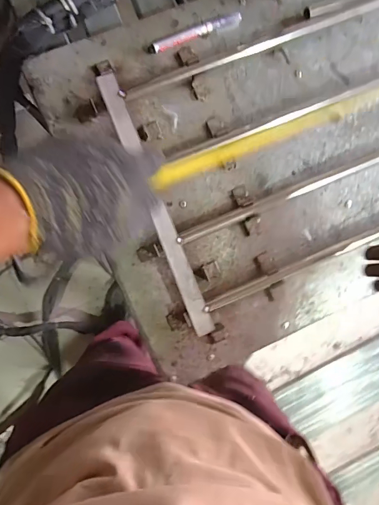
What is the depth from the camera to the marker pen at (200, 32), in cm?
52.8
